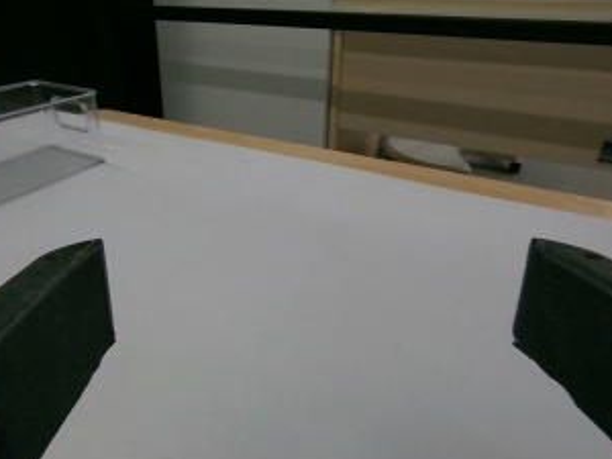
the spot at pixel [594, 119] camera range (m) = 1.27
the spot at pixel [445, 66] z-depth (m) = 1.36
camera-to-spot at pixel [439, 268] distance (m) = 0.31
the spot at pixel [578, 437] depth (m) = 0.20
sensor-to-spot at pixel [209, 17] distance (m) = 1.25
